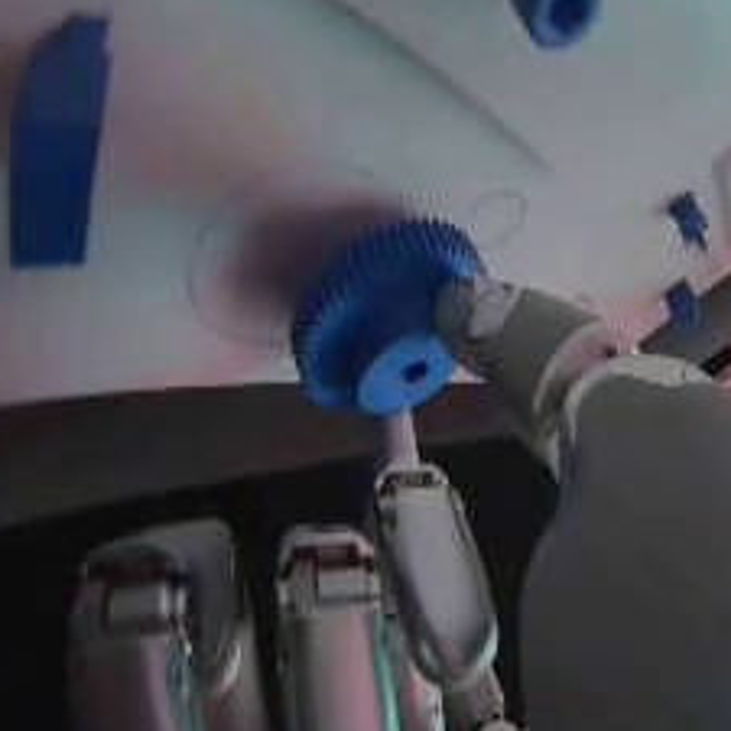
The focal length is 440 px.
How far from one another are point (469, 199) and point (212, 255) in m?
0.073

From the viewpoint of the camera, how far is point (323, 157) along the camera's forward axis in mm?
103

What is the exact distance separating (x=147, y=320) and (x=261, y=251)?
35 mm

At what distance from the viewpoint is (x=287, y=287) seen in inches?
5.32

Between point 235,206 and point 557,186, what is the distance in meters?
0.098

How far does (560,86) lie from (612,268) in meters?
0.133

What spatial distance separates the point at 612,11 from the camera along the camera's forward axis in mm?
74

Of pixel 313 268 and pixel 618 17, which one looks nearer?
pixel 618 17

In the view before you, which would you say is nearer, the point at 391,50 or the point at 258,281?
the point at 391,50

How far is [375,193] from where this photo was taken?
0.118 metres

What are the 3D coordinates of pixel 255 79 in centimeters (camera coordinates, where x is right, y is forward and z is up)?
(-2.4, 8.3, 4.4)

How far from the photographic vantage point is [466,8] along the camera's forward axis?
71mm

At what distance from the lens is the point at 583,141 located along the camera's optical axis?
0.350 feet

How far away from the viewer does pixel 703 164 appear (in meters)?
0.139

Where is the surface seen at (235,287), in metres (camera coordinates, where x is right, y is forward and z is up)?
(-0.037, 0.126, 0.018)

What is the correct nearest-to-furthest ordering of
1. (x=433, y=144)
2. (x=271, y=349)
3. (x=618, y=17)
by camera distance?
(x=618, y=17)
(x=433, y=144)
(x=271, y=349)

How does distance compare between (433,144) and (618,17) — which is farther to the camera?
(433,144)

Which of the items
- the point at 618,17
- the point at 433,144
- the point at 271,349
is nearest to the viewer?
the point at 618,17

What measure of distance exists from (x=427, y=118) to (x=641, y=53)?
0.175ft

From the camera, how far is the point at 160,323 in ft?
0.405

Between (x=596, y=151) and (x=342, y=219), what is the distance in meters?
0.073

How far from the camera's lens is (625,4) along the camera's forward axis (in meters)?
0.074

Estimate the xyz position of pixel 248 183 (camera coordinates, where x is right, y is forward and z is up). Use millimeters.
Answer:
(-28, 101, 33)
